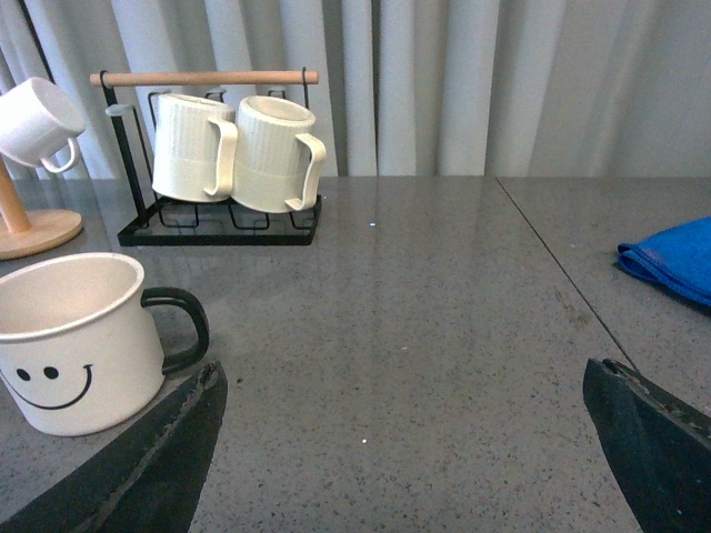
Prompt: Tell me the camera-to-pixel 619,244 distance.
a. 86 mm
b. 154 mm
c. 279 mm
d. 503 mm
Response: d

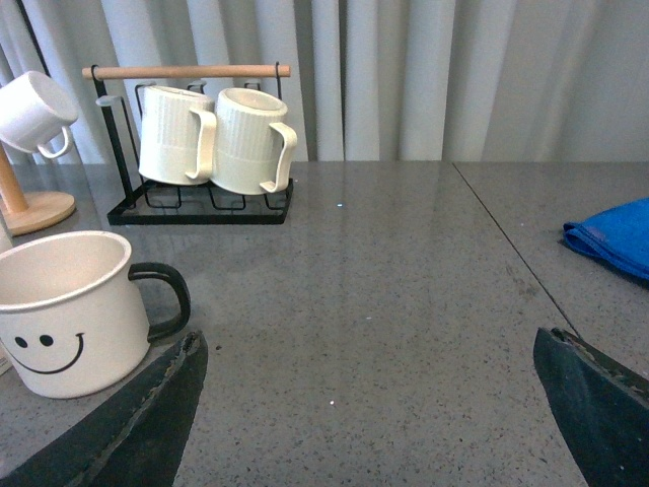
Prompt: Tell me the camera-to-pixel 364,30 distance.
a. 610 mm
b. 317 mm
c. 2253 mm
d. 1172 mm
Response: a

